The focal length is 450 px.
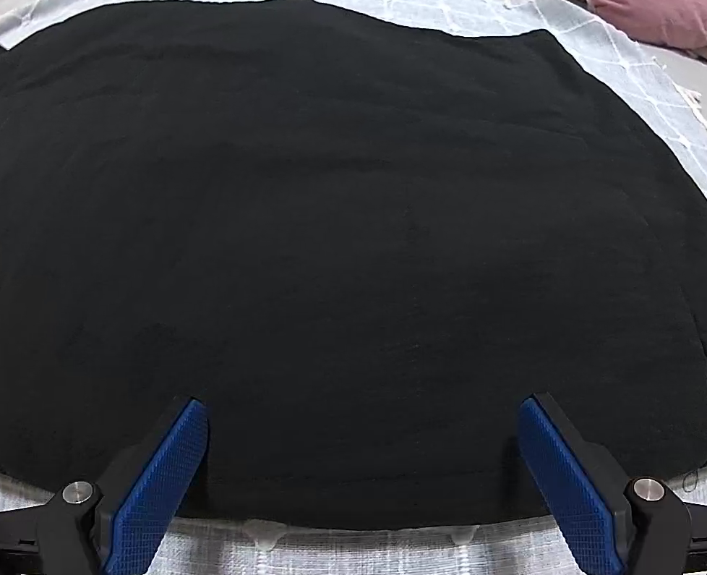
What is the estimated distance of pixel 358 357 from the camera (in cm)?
14.3

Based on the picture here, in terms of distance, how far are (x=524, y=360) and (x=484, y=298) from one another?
2.7cm

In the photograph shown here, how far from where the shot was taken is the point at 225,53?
0.243 metres

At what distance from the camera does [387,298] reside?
0.507 feet

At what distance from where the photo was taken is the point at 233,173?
185 mm

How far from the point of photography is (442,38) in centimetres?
28.9

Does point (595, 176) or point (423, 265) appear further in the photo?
point (595, 176)

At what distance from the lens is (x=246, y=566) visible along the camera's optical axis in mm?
119

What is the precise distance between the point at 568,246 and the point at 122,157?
207 mm

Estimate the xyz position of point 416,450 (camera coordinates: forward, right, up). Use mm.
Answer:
(129, 19, -50)

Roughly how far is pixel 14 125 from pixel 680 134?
565 millimetres

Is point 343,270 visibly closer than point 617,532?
No

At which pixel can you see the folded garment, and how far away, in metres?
(247, 233), 0.167 metres

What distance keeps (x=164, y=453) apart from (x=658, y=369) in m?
0.173

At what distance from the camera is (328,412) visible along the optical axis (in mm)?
133

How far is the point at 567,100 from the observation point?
0.254 meters

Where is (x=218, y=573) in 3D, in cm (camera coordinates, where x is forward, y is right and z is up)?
(11.7, -4.3, -9.1)

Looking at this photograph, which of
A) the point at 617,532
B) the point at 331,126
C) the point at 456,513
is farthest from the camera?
the point at 331,126
